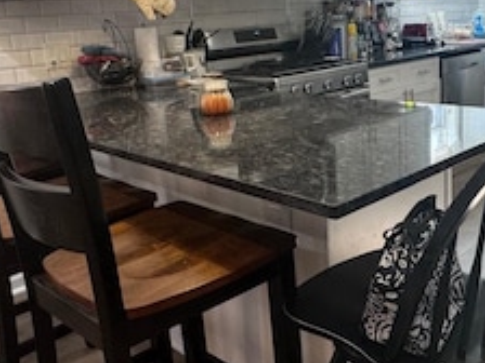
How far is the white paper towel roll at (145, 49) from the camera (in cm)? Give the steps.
Endpoints: (143, 25), (150, 74)
Actual size ≈ 24.7 cm
Apparent size = √((150 - 143)² + (74 - 25)²) = 49 px
Focal length ≈ 560 px
Distance from the camera = focal length · actual size / apparent size = 560 · 24.7 / 49 = 282.3 cm
